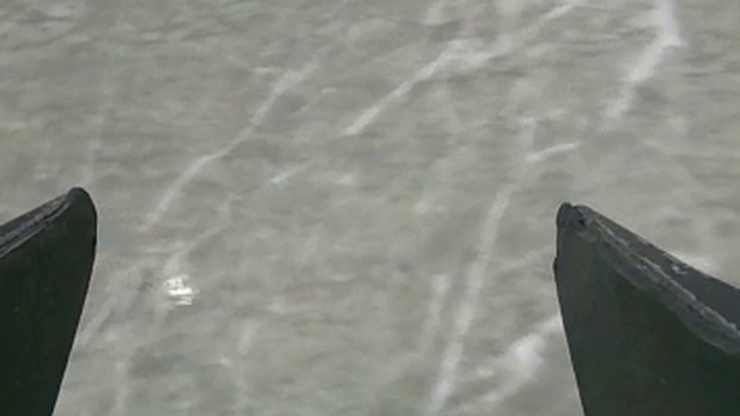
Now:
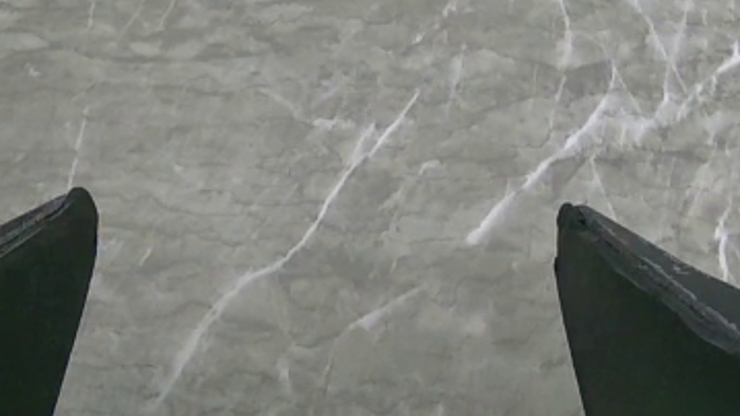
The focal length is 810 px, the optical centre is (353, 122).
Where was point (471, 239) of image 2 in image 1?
[350, 130]
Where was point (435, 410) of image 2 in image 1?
[315, 225]
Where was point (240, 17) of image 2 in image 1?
[212, 12]
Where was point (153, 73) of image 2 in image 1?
[155, 49]
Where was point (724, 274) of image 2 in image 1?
[525, 143]
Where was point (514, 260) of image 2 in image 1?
[378, 141]
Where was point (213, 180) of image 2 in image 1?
[188, 107]
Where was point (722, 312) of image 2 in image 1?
on the gripper
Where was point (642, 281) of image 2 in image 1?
on the gripper
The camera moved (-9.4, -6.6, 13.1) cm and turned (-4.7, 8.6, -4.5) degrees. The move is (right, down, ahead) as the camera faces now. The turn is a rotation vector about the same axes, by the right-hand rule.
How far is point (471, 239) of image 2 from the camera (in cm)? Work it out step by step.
In image 1: (350, 130)
Lens distortion: small
Without the rotation = (350, 130) rotated by (4.7, -8.6, 4.5) degrees = (229, 58)
Shift in x = 229 − 471 = -242 px
Pixels from centre = 229 − 353 = -124 px
Depth = (focal length × move right − pixels from centre × move ahead) ÷ shift = (810 × (-9.4) − (-124) × 13.1) ÷ (-242) = (-7614 − (-1624.4)) ÷ (-242) = -5989.6 ÷ (-242) = 24.8 cm
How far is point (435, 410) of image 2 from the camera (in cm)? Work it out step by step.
In image 1: (315, 225)
Lens distortion: small
Without the rotation = (315, 225) rotated by (4.7, -8.6, 4.5) degrees = (187, 151)
Shift in y = 151 − 410 = -259 px
Pixels from centre = 151 − 122 = 29 px
Depth = (focal length × move down − pixels from centre × move ahead) ÷ shift = (810 × (-6.6) − 29 × 13.1) ÷ (-259) = (-5346 − 379.9) ÷ (-259) = -5725.9 ÷ (-259) = 22.1 cm
